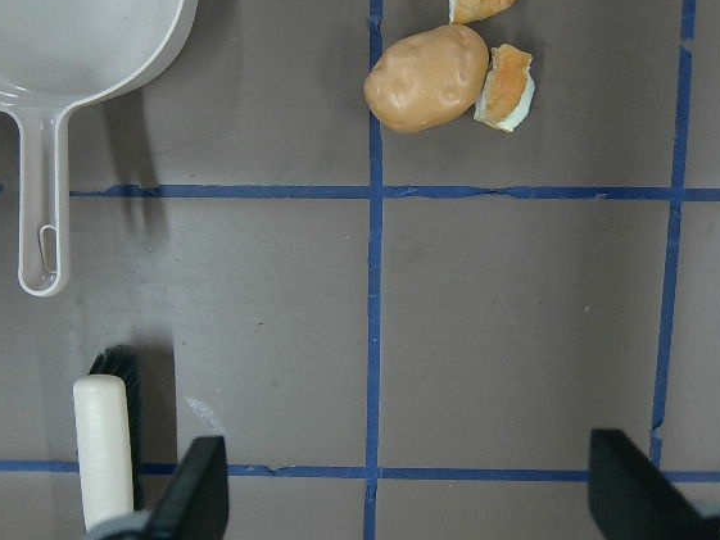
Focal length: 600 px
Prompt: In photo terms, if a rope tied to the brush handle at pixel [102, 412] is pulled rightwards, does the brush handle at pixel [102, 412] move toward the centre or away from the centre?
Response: toward the centre

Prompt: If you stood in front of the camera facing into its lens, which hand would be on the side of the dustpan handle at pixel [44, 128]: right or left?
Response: right

